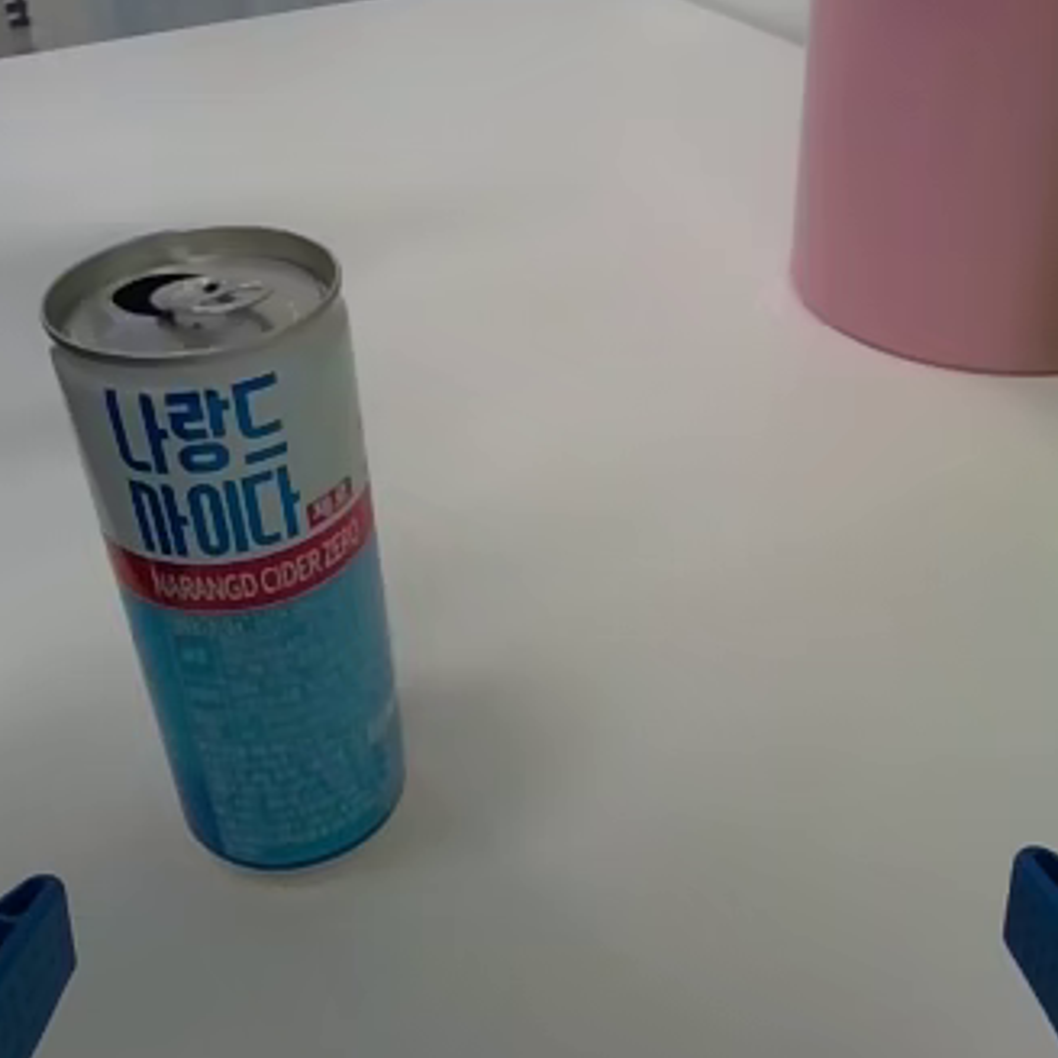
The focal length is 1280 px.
Tell me if the can would slide into a 2 centimeters opening without touching the sides. Write 1 for yes and 0 for no. 0
length the can please
Use a full sentence. Lengthwise, the can comes in at around 13.4 centimeters.
